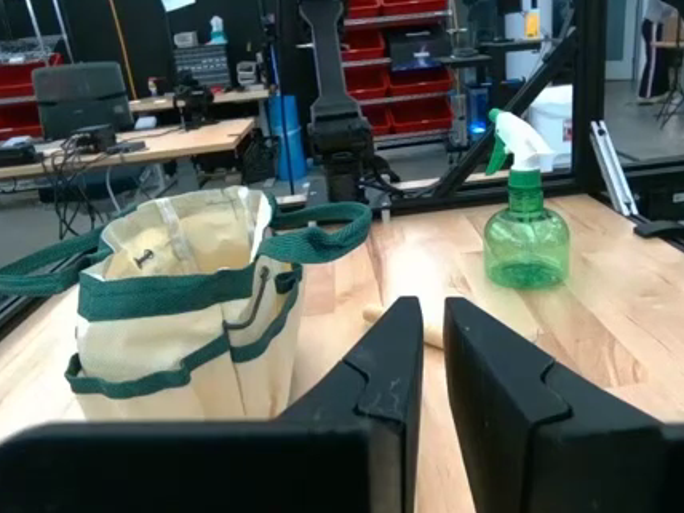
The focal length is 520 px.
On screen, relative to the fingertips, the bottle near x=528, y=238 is higher.
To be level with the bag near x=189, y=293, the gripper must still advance 13.4 cm.
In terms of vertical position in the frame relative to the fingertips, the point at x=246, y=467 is further down.
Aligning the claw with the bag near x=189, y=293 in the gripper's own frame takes 10.9 cm to the left and 6.0 cm down.
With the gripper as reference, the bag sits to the left.
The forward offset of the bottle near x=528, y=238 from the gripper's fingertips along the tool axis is 37.0 cm.
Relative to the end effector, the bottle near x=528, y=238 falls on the right.
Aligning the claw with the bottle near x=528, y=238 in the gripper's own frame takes 12.3 cm to the right and 11.8 cm down.
